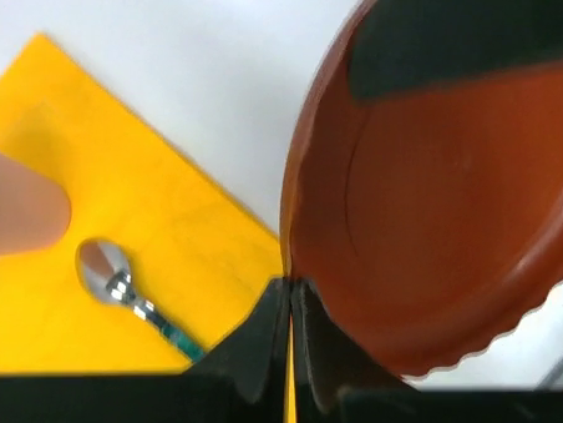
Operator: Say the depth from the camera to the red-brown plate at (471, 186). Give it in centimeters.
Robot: 18.3 centimeters
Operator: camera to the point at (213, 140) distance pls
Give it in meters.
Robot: 0.386 meters
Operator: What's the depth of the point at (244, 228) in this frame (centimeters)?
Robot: 37.3 centimeters
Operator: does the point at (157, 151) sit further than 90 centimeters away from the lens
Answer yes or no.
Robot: no
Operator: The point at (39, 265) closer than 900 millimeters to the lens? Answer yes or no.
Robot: yes
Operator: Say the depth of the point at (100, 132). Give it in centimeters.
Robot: 39.5 centimeters
